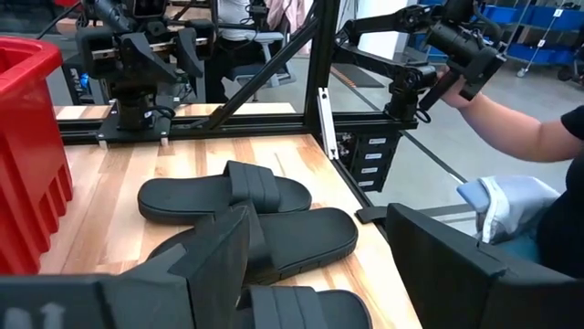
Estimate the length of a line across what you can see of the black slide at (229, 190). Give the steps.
Real span ≈ 22.7 cm
Edge pixels: (138, 201), (298, 182)
Span in pixels = √((298 − 138)² + (201 − 182)²) = 161 px
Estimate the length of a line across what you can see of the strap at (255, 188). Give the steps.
Real span ≈ 6.7 cm
Edge pixels: (231, 183), (279, 194)
Span in pixels = √((279 − 231)² + (194 − 183)²) = 49 px
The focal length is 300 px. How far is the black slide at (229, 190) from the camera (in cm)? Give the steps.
Distance from the camera = focal length × real span / span in pixels = 300 × 22.7 / 161 = 42.3 cm
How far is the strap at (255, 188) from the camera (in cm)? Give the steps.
Distance from the camera = focal length × real span / span in pixels = 300 × 6.7 / 49 = 41.0 cm
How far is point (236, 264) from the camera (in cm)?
8.8
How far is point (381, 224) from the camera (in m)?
0.45
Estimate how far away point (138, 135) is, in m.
0.56
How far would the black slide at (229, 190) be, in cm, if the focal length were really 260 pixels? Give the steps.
Distance from the camera = focal length × real span / span in pixels = 260 × 22.7 / 161 = 36.7 cm
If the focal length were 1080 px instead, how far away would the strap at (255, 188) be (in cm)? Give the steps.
Distance from the camera = focal length × real span / span in pixels = 1080 × 6.7 / 49 = 147.7 cm
